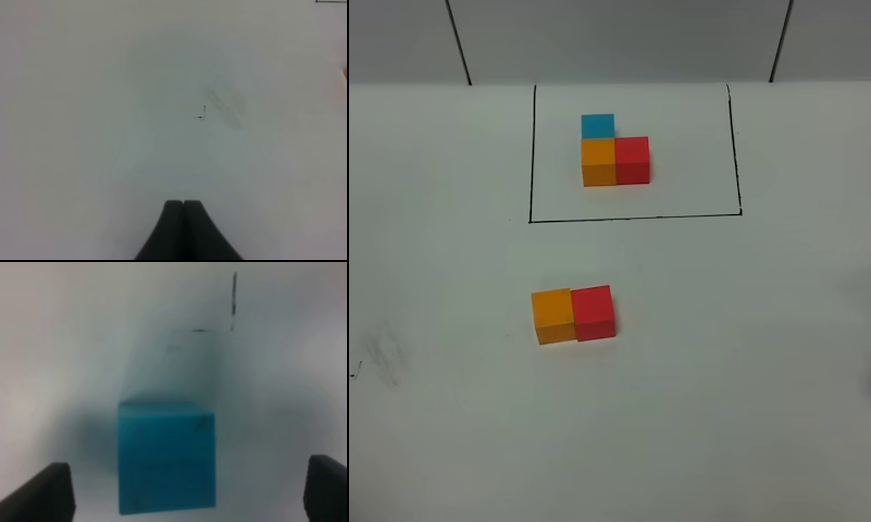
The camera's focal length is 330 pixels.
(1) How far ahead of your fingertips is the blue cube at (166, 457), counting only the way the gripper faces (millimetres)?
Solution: 7 mm
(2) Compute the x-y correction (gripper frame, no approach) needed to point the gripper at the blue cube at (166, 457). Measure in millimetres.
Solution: Left by 5 mm and up by 3 mm
